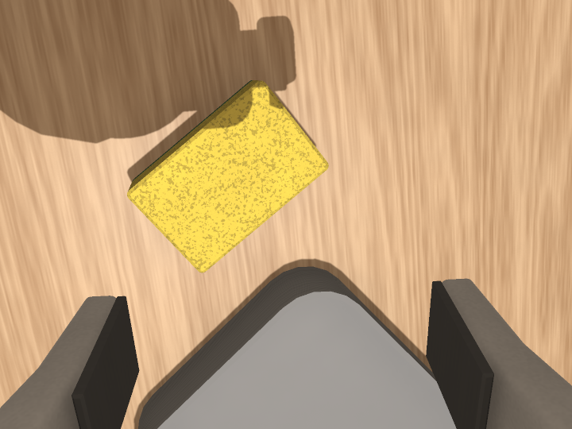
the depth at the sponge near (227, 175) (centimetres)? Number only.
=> 32.2
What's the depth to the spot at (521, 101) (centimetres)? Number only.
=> 38.9
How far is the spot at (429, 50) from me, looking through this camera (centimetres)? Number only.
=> 36.7
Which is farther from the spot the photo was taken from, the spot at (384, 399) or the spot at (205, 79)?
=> spot at (384, 399)
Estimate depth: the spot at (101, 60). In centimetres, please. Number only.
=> 33.0
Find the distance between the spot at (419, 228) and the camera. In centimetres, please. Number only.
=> 39.8
